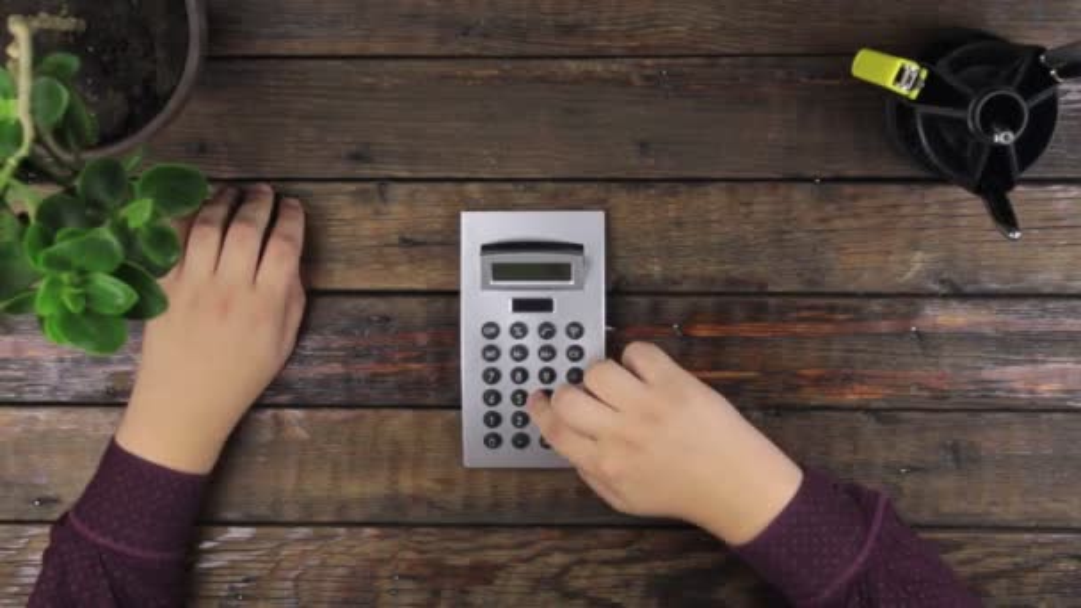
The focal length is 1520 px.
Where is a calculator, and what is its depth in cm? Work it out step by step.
Location: (525, 324)
Endpoints: (498, 466), (546, 212)
Size in the image = √((546 - 498)² + (466 - 212)²) = 258 px
Physical size ≈ 15.8 cm
Distance = focal length × physical size / size in the image = 1520 × 15.8 / 258 = 93.1 cm
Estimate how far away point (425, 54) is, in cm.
92.8
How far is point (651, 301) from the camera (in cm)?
94.0
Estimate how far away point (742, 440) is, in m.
0.870
